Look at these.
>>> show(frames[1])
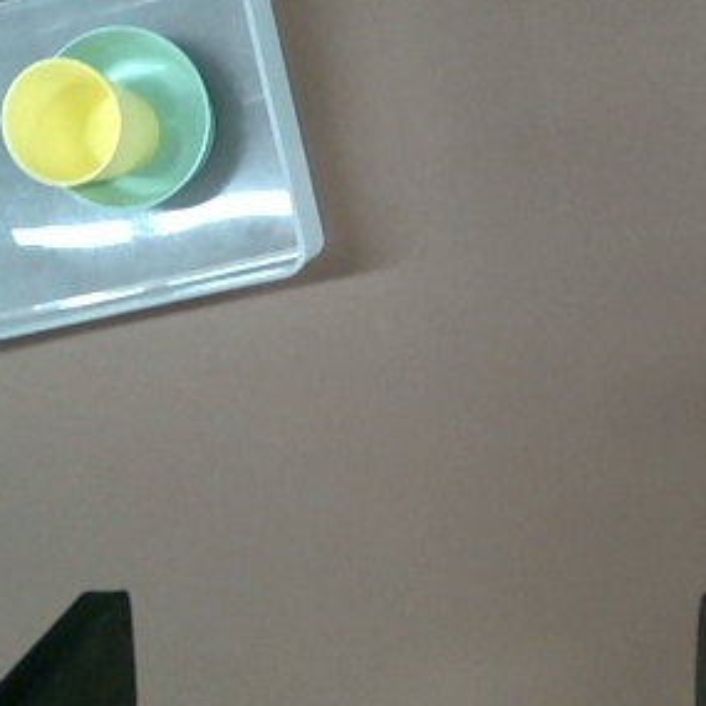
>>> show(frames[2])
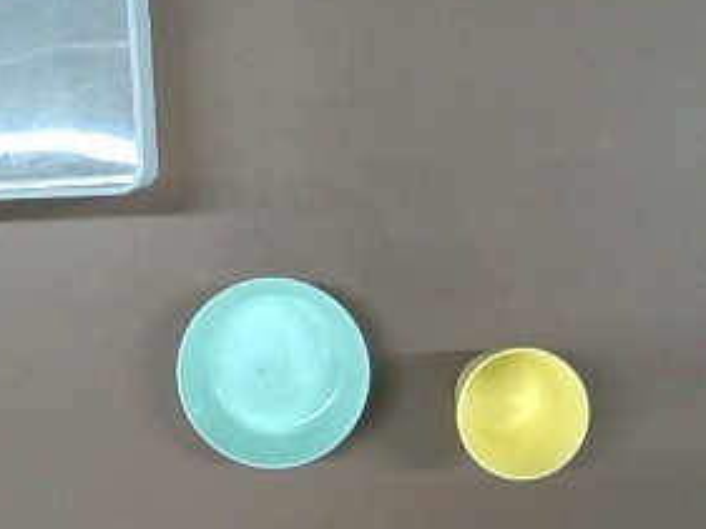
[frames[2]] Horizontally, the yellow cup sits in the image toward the right.
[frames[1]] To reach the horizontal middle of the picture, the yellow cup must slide right.
